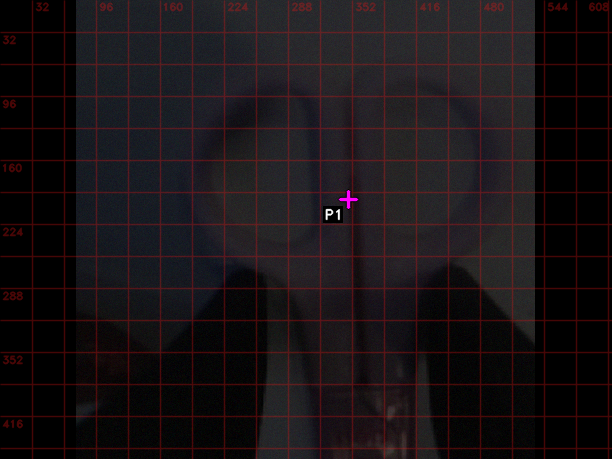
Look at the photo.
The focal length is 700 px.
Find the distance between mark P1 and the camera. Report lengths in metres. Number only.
0.109
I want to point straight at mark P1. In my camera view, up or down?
up
